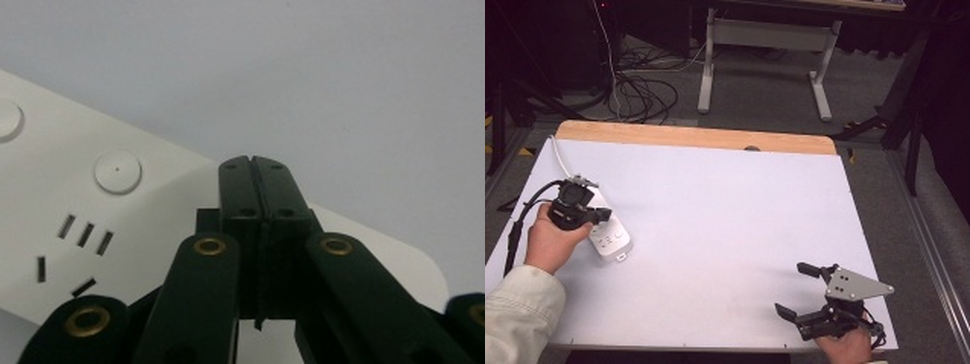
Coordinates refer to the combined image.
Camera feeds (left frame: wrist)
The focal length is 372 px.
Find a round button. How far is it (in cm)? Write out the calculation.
Location: (118, 171)
Edge pixels: (94, 172), (140, 172)
Apparent size = 140 - 94 = 46 px
Real size ≈ 1.5 cm
Depth = focal length * real size / apparent size = 372 * 1.5 / 46 = 12.1 cm
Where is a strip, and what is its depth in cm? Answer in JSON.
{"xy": [16, 212], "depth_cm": 11.4}
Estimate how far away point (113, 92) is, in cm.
16.5
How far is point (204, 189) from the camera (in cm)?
12.5
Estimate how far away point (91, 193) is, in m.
0.12
